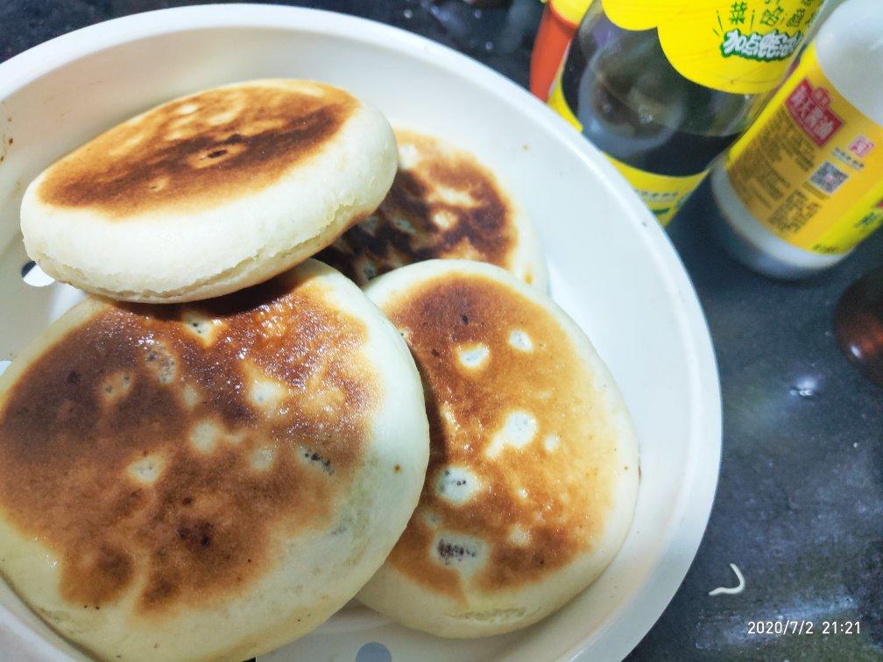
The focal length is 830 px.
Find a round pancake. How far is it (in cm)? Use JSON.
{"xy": [505, 454], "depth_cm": 24.7}
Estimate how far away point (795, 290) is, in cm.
36.8
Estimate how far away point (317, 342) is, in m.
0.23
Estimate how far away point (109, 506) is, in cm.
21.3
